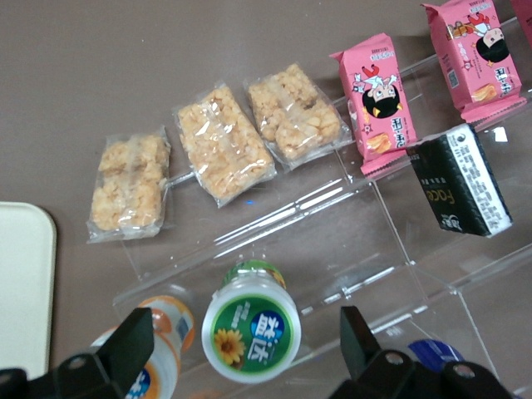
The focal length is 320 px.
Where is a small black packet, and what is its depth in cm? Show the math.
Position in the image: (450, 164)
Edge pixels: (437, 134), (480, 236)
Apparent size = sqrt((480 - 437)**2 + (236 - 134)**2) = 111 px
Physical size ~ 7.4 cm
Depth = focal length * physical size / apparent size = 320 * 7.4 / 111 = 21.3 cm
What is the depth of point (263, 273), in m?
0.22
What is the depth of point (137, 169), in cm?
30.7
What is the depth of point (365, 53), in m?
0.28
